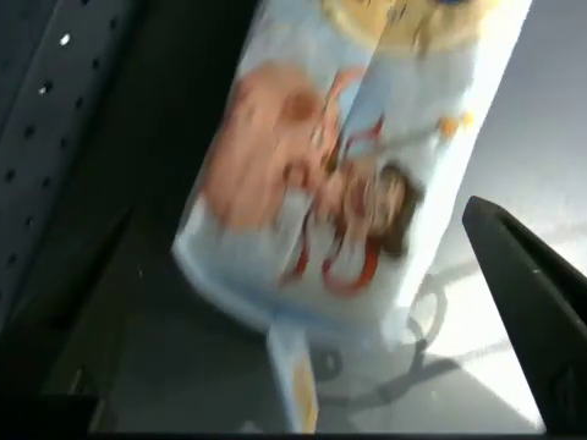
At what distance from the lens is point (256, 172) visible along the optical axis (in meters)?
0.11

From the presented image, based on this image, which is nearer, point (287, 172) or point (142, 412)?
point (287, 172)

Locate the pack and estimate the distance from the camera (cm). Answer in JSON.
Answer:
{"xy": [344, 171], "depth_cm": 10.8}

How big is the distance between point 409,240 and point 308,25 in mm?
66

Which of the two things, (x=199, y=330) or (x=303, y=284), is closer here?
(x=303, y=284)

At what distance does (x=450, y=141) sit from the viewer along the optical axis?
0.10 m

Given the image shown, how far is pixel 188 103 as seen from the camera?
235 mm

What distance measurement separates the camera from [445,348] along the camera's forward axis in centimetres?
19.5

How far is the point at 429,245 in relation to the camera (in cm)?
10.9

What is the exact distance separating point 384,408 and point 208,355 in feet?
0.32

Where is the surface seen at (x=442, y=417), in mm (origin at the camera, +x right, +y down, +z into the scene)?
(71, 95, 192)

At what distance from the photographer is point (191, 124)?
0.769 ft

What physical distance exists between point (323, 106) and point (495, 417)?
0.17 metres

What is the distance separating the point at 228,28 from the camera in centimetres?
23.4

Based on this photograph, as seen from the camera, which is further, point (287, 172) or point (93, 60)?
point (93, 60)

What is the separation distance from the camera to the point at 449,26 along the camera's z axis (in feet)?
0.35

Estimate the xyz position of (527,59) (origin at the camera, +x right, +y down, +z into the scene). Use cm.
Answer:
(11.1, -7.6, 19.3)
